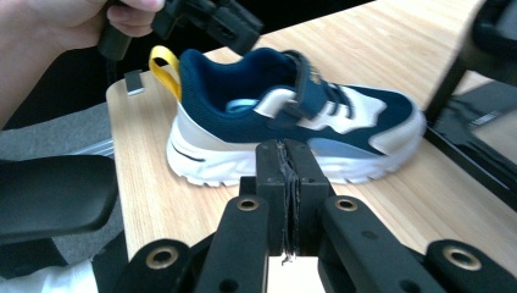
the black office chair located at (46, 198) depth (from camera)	26.3 cm
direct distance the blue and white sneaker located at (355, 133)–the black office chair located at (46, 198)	29.9 cm
